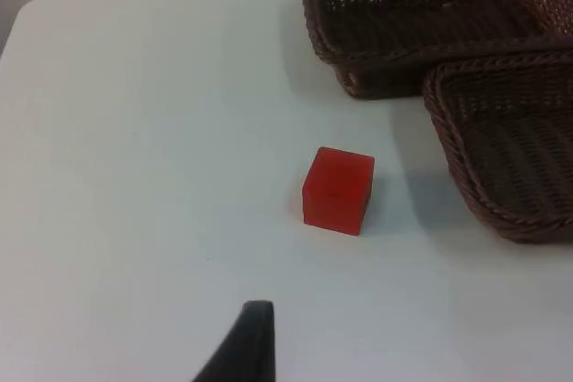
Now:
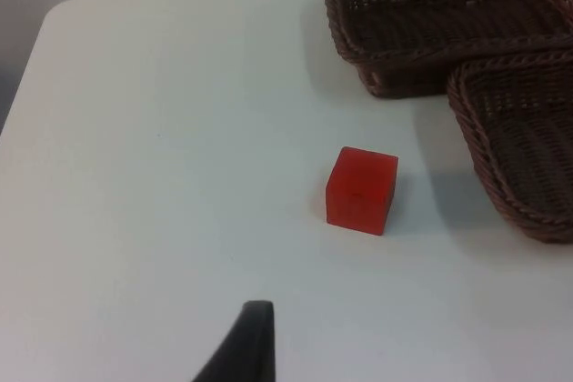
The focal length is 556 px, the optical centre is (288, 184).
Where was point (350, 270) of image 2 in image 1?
[327, 270]
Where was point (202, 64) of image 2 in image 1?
[178, 62]
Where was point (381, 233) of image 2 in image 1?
[358, 233]
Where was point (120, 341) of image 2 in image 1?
[93, 344]
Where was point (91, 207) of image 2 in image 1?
[64, 208]
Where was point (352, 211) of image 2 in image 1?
[329, 211]
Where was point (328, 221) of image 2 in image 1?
[305, 221]
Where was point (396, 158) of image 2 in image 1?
[372, 159]
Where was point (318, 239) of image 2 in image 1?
[295, 240]
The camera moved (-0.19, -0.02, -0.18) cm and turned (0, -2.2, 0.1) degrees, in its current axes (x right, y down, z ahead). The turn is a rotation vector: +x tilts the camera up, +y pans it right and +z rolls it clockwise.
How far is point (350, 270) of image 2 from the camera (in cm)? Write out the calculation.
Same point in image 1: (327, 270)
Lens distortion: small
With the camera's turn undone = (327, 270) rotated by (0, 2.2, -0.1) degrees = (349, 270)
Parallax in x = 349 - 350 = -1 px, too small to triangulate
Estimated depth ~ 44.4 cm
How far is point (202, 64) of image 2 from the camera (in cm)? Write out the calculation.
Same point in image 1: (178, 62)
Lens distortion: small
With the camera's turn undone = (178, 62) rotated by (0, 2.2, -0.1) degrees = (200, 63)
Parallax in x = 200 - 202 = -2 px, too small to triangulate
Estimated depth ~ 62.5 cm
